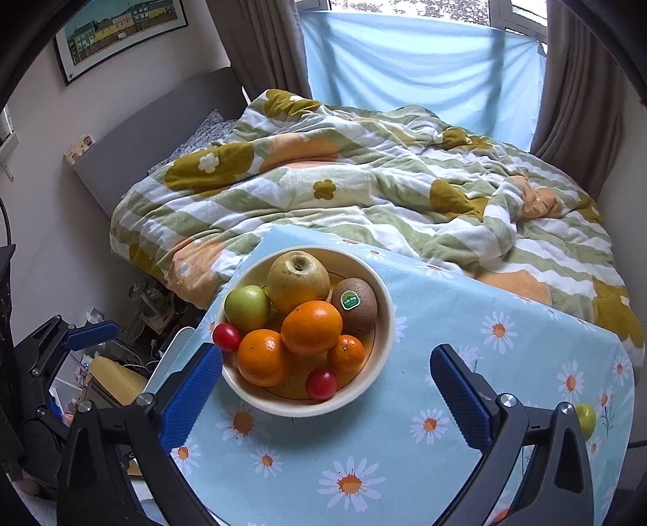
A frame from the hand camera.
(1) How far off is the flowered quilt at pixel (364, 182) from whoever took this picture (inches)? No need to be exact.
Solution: 26 inches
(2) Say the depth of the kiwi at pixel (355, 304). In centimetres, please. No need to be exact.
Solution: 25 centimetres
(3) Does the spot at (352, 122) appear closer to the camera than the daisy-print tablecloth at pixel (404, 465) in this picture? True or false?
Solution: False
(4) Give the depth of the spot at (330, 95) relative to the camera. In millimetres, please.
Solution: 1225 millimetres
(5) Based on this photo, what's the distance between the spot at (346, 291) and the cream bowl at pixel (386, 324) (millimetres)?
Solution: 55 millimetres
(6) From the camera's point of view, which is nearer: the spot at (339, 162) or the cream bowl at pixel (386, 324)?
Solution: The cream bowl at pixel (386, 324)
